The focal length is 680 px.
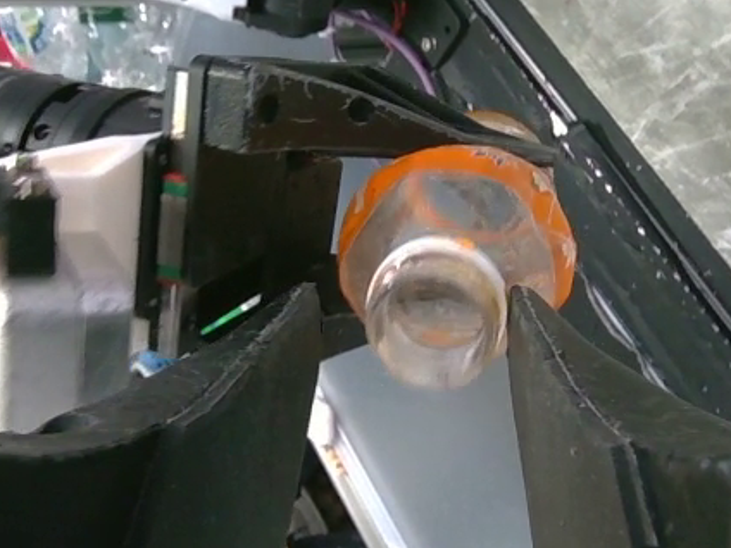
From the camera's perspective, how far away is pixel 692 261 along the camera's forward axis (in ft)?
1.433

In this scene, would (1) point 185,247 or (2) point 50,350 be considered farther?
(1) point 185,247

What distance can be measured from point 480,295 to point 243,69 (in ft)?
0.261

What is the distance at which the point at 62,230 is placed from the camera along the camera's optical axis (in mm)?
142

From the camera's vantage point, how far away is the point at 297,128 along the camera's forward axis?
0.593 ft

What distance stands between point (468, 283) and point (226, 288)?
0.296 feet

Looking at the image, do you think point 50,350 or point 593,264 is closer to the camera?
point 50,350

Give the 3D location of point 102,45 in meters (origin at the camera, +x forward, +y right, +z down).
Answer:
(0.919, -0.350, -0.306)

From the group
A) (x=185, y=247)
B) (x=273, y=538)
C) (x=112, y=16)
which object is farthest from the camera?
(x=112, y=16)

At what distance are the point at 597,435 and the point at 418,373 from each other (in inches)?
3.02

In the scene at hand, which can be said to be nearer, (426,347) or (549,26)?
(426,347)

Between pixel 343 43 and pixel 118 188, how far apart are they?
519mm

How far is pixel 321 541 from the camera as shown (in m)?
1.047

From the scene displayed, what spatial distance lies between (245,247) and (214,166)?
0.031 meters

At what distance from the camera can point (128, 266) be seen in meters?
0.175

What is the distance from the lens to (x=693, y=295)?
0.439m

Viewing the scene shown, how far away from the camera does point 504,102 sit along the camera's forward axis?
520 millimetres

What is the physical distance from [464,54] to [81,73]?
0.640m

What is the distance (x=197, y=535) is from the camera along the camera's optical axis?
8.1 centimetres

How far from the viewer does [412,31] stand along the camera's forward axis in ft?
1.865

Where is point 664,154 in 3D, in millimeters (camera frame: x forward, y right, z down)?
(428, 198, -79)

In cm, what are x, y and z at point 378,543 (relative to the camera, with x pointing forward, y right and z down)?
(84.9, 1.8, 32.5)

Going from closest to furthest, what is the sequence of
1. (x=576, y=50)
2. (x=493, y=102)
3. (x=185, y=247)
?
(x=185, y=247), (x=576, y=50), (x=493, y=102)
